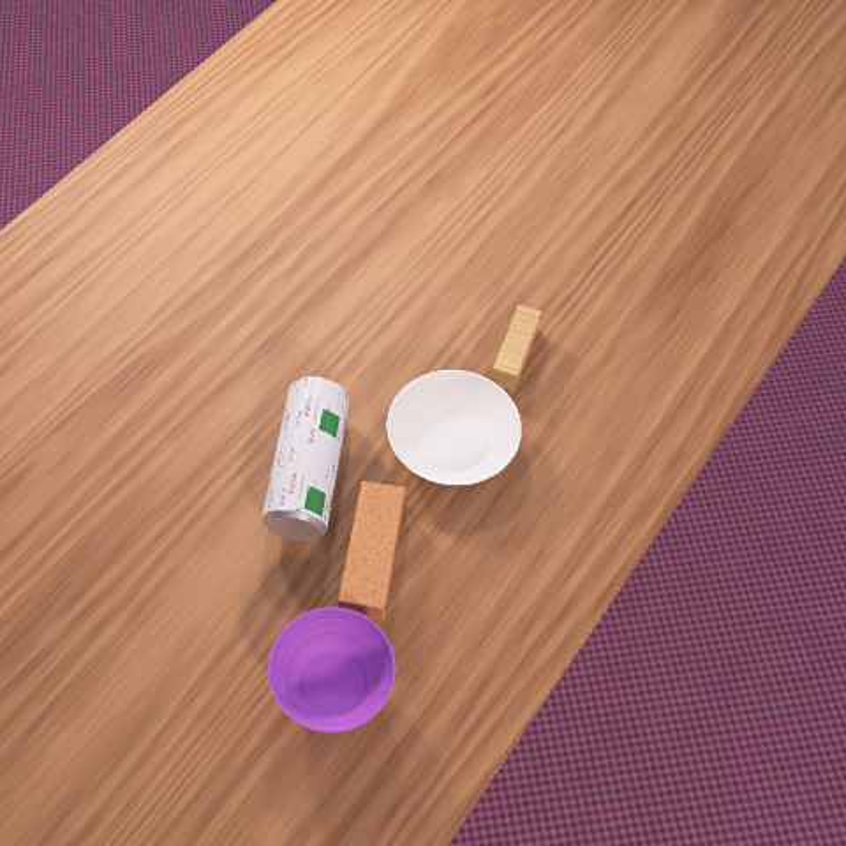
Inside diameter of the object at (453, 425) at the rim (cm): 11.1 cm
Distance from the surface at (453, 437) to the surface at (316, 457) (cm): 13.2 cm
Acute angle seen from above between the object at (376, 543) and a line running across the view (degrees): 82°
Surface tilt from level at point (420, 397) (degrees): 42°
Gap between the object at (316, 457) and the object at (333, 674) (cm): 7.1 cm
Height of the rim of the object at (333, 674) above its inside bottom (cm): 3.8 cm
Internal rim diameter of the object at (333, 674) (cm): 9.1 cm
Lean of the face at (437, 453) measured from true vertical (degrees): 90°
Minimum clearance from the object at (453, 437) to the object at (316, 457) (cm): 3.5 cm
